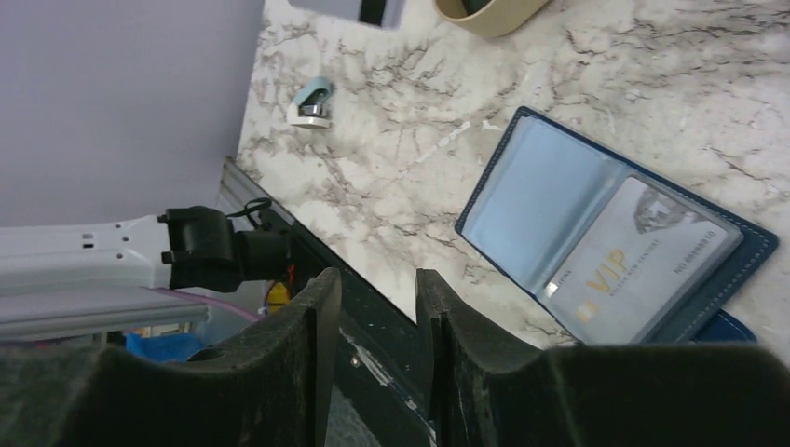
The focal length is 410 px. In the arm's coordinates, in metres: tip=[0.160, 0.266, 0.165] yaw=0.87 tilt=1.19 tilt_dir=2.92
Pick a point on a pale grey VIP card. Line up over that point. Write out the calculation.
Pale grey VIP card: pixel (657, 242)
Where the gripper would land: (563, 269)
Error right in the picture ≈ 0.052 m
Error up in the picture ≈ 0.013 m
Picture right, in the arm's axes = (cos(yaw), sin(yaw)) = (cos(0.87), sin(0.87)) = (0.645, 0.764)
Picture up, in the arm's axes = (-sin(yaw), cos(yaw)) = (-0.764, 0.645)
Move = error right × picture right + error up × picture up = 0.052 × (0.645, 0.764) + 0.013 × (-0.764, 0.645) = (0.024, 0.048) m
New position = tip + move = (0.160, 0.266) + (0.024, 0.048) = (0.184, 0.314) m
Distance to move = √(0.024² + 0.048²) = 0.054 m
Lined up before moving (within 0.02 m)? 0.054 ≥ 0.02, so no
